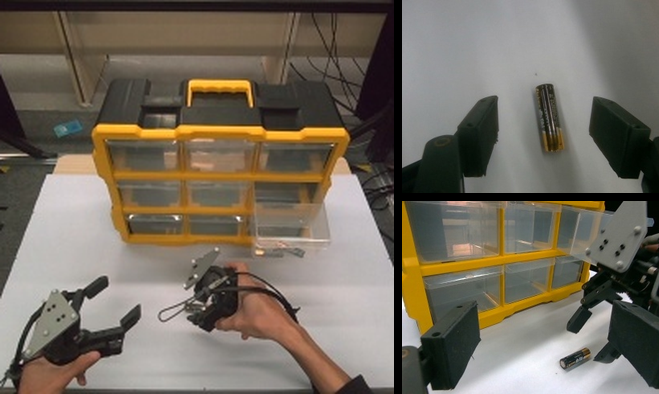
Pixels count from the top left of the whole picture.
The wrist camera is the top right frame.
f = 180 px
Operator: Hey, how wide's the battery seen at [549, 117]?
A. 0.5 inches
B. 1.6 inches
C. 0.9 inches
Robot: A
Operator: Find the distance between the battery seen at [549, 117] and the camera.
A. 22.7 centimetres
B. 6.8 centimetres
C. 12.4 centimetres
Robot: C
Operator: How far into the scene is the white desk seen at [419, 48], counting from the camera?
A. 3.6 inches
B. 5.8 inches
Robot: B
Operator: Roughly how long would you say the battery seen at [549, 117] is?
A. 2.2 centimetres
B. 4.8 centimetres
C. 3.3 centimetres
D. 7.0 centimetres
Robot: B
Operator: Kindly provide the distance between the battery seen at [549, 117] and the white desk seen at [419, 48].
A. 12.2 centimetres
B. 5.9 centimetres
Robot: A
